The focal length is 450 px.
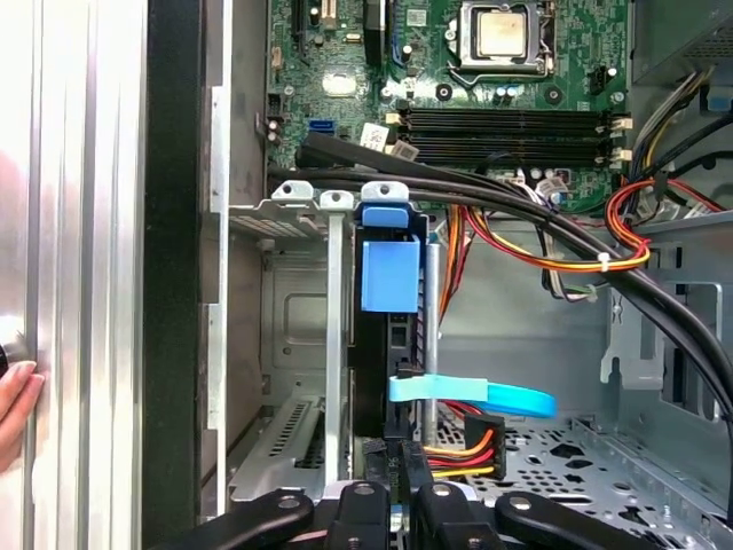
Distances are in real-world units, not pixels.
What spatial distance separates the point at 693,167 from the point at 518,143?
5.16 inches

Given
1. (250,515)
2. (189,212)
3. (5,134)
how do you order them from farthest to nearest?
(5,134)
(189,212)
(250,515)

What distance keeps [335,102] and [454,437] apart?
0.24 metres

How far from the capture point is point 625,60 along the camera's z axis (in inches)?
12.21

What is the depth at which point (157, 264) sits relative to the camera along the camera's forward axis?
151 mm

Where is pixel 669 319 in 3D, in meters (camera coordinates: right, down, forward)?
(0.145, 0.018, 0.215)

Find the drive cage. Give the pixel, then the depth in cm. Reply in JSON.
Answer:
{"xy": [292, 298], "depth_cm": 32.2}

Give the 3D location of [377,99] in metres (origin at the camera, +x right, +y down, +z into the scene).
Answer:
(0.007, -0.124, 0.309)

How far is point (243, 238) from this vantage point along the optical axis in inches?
10.50

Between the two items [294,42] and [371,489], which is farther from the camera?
[294,42]

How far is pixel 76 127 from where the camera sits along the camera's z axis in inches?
12.71

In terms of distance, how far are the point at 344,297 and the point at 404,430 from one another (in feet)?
0.19

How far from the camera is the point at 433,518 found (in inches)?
3.86

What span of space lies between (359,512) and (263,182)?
0.25m

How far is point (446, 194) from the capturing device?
0.24m

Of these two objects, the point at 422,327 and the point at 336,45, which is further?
the point at 336,45

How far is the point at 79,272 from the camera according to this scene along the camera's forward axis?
1.063 feet

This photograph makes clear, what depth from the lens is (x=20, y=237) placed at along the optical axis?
1.067 ft
